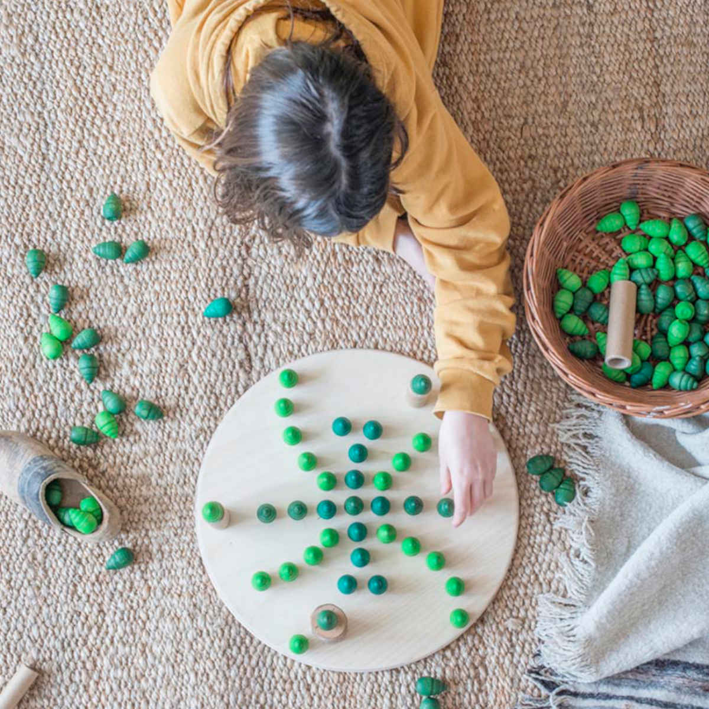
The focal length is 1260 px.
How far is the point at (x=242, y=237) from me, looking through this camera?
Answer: That's 1.6 m.
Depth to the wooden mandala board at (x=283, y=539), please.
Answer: I'd say 1.5 m.
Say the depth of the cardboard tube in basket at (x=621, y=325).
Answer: It's 1.5 m away.
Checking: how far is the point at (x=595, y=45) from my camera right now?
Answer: The camera is 1.6 m from the point at (x=595, y=45).
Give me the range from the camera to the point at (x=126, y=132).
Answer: Close to 1.6 m.
